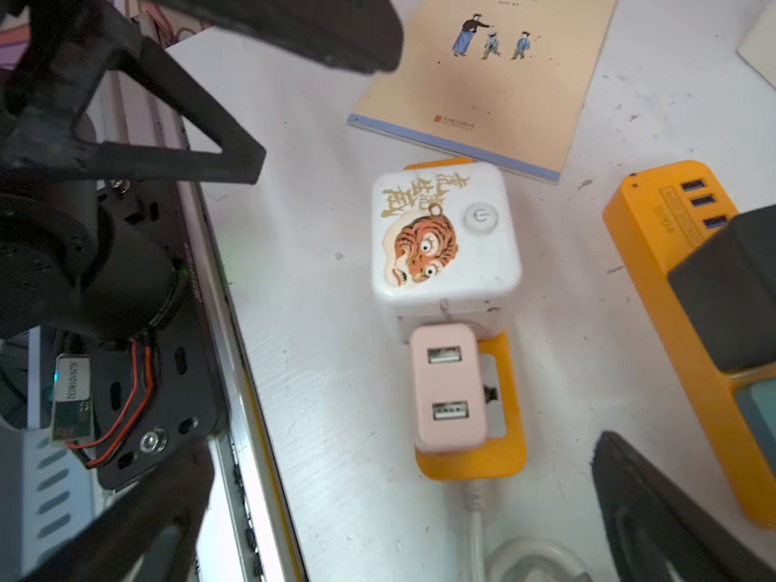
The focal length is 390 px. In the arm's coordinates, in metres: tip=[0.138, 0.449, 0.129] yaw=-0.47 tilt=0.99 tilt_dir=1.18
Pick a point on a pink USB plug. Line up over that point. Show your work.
Pink USB plug: pixel (449, 389)
Where the gripper would land: (430, 463)
Gap right in the image ≈ 0.010 m
Gap up in the image ≈ 0.022 m
Image right, in the arm's axes = (cos(yaw), sin(yaw)) = (cos(-0.47), sin(-0.47)) = (0.892, -0.453)
Image up, in the arm's axes = (-sin(yaw), cos(yaw)) = (0.453, 0.892)
Move = gap right × image right + gap up × image up = 0.010 × (0.892, -0.453) + 0.022 × (0.453, 0.892) = (0.019, 0.015) m
Target = tip + move = (0.138, 0.449) + (0.019, 0.015) = (0.157, 0.464) m
Distance to move = √(0.019² + 0.015²) = 0.024 m
Lined up before moving (within 0.02 m)? 0.024 ≥ 0.02, so no
